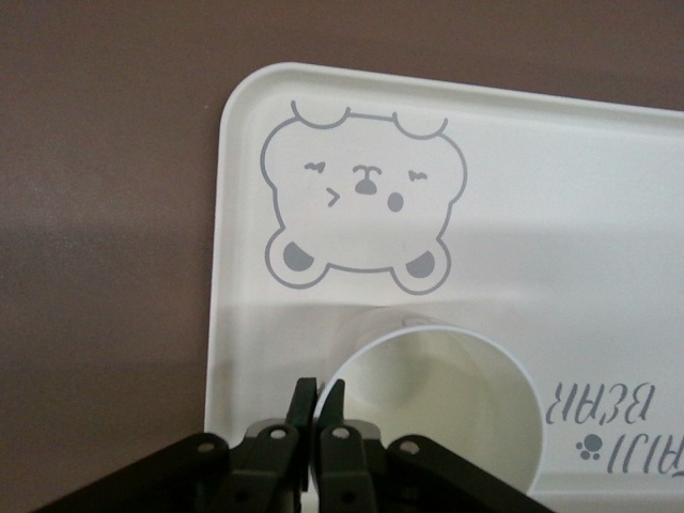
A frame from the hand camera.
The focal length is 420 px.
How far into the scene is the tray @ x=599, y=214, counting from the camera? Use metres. Estimated at 0.224 metres.
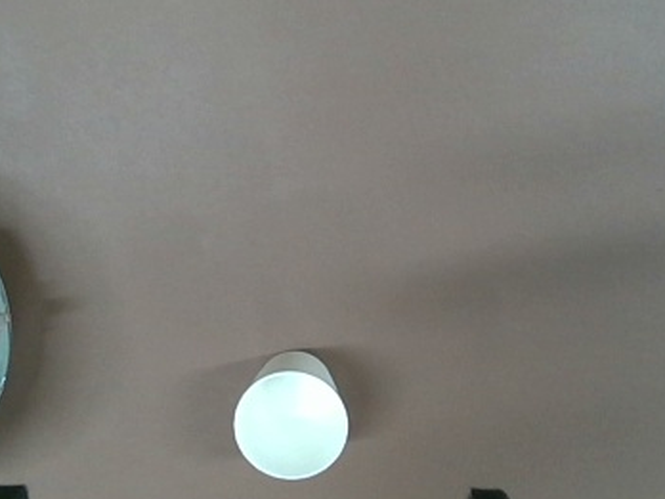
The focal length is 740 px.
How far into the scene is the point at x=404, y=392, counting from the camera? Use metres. Estimated at 0.583 metres.
